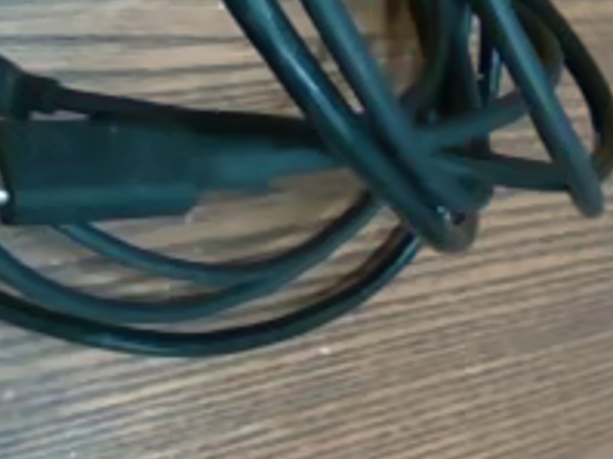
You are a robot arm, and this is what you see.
Give an estimate of the distance between the coil seen at (201, 66) and point (300, 377). Give it in cm. A rough figure will do. Just the number. -> 7
Am I right that point (109, 340) is closer to the camera than point (328, 349), or not? (yes/no) -> yes
Which one is deeper in the image, point (300, 377) or point (75, 167)? -> point (300, 377)
What distance is the coil seen at (201, 66) from the camera at in cm? A rough figure will do. Just the number. -> 19
